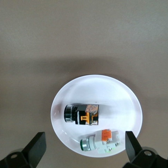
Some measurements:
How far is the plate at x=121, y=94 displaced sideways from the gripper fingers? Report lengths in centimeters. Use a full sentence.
To be in line with the plate at x=121, y=94, the fingertips should slide 7 cm to the right.
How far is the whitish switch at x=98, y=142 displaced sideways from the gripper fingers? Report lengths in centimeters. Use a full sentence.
To be in line with the whitish switch at x=98, y=142, the fingertips should slide 2 cm to the right.
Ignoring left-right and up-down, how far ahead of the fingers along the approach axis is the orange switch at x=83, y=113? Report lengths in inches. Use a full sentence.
The remaining forward travel before the fingers are even with the orange switch at x=83, y=113 is 3 in.
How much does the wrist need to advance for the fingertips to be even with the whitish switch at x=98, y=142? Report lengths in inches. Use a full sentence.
Ignoring sideways offset, the whitish switch at x=98, y=142 is ahead of the fingertips along the approach axis by 4 in.
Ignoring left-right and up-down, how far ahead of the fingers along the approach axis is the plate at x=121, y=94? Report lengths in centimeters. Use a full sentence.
Along where the gripper points, the separation between its tips and the plate at x=121, y=94 is 11 cm.
